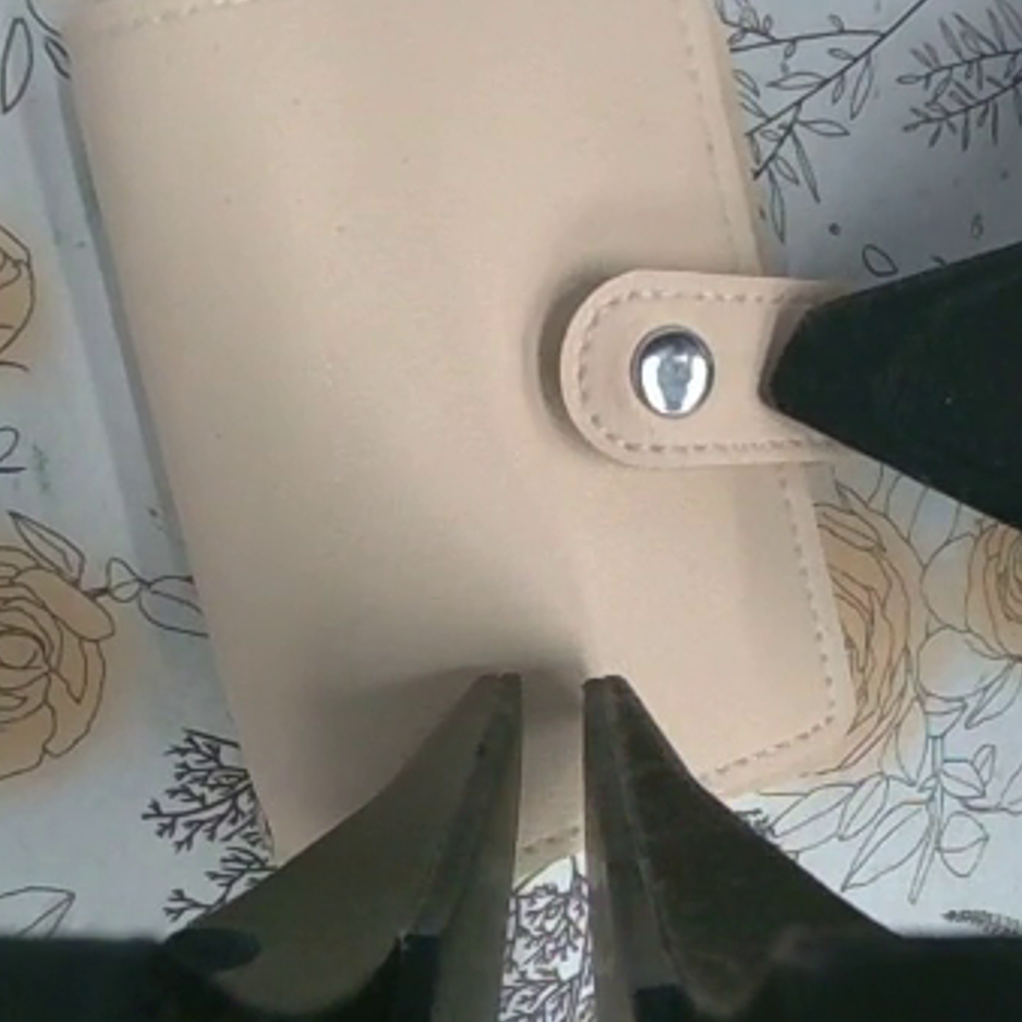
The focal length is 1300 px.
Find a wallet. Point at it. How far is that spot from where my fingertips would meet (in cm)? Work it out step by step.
Where the fingertips would meet: pixel (551, 701), depth ~ 14.9 cm
Wallet: pixel (417, 149), depth ~ 14.1 cm
Forward = object depth - fingertip depth = 14.1 - 14.9 = -0.8 cm
Right of the fingertips ~ -1.4 cm
Down from the fingertips ~ -6.1 cm
Total distance = sqrt(forward**2 + right**2 + down**2) = sqrt((-0.8)**2 + (-1.4)**2 + (-6.1)**2) = 6.3 cm
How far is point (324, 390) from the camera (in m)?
0.141
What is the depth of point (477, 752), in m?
0.116
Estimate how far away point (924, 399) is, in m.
0.140
